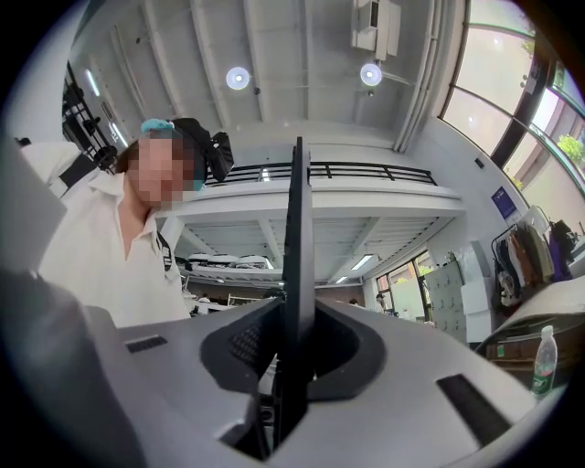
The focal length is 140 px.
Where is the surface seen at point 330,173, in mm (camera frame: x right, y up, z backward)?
(701, 1105, -2496)

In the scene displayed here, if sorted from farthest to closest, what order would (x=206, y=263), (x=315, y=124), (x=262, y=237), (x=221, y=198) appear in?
1. (x=315, y=124)
2. (x=262, y=237)
3. (x=221, y=198)
4. (x=206, y=263)

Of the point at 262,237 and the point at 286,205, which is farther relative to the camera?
the point at 262,237

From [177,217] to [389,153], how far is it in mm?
5260

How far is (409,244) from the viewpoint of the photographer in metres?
3.406

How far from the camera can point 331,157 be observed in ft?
9.903

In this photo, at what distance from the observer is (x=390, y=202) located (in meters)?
1.783

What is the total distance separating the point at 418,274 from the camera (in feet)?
10.695

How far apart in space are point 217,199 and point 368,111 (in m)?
4.952

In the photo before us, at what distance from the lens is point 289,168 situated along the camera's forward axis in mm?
2908

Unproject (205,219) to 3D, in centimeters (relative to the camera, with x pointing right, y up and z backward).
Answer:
(-143.2, 17.8, -201.3)

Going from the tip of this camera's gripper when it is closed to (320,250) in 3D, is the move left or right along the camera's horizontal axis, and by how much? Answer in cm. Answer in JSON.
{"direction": "right", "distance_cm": 72.3}

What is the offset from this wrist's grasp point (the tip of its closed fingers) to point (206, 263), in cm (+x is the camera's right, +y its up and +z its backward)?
(-115.7, -38.4, -152.8)

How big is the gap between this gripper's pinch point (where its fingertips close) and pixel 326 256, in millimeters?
4082

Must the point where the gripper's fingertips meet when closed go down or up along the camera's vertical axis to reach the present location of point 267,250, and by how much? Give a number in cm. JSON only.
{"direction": "down", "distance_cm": 47.7}

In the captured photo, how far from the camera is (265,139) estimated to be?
393.2 centimetres

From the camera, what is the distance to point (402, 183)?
189.3cm

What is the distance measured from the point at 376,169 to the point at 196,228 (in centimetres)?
418.2

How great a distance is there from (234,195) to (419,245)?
14.988 feet

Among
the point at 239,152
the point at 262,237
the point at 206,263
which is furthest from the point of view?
the point at 239,152

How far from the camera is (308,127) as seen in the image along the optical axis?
374.7 cm

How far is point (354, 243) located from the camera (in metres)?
3.248

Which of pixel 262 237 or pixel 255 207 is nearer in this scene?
pixel 255 207

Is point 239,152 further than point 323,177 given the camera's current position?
Yes

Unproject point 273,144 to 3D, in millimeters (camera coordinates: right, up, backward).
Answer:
(-660, 2831, -4109)

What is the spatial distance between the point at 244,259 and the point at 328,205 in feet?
4.175

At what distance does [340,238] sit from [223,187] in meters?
2.574
